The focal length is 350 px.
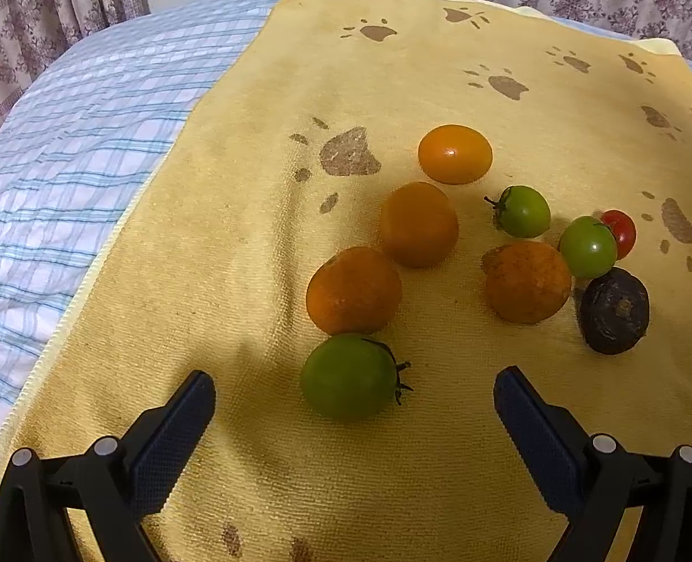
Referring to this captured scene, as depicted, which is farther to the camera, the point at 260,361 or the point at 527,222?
the point at 527,222

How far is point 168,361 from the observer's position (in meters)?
0.136

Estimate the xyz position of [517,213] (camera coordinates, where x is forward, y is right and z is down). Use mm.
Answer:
(161, 88, -34)

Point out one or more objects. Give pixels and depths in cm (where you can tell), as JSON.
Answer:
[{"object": "yellow paw-print towel", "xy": [415, 493], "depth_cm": 10.6}, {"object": "blue-checked sheet", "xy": [47, 171]}, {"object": "dark purple fruit", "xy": [614, 310], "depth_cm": 12.5}, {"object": "bright orange tomato", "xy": [455, 152], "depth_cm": 17.3}]

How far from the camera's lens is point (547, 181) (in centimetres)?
18.9

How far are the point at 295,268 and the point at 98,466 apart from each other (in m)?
0.120

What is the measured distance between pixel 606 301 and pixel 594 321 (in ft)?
0.037

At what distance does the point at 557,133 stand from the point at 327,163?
0.591 feet

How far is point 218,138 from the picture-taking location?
0.681ft

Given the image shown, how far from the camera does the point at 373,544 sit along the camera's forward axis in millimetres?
93

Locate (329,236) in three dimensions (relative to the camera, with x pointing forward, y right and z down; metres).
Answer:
(0.170, -0.008, -0.022)

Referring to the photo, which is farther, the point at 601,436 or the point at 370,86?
the point at 370,86

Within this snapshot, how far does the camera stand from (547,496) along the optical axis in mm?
63

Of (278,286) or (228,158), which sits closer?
(278,286)

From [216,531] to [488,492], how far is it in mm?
99

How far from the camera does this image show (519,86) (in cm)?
24.7

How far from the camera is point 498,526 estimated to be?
0.096 m

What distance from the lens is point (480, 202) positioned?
7.19 inches
